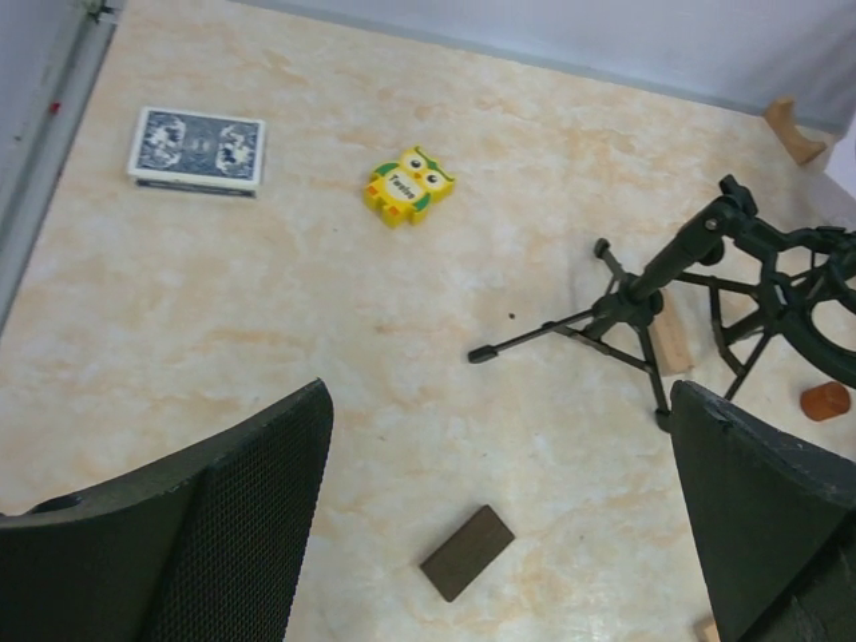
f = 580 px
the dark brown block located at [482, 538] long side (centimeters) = 5.9
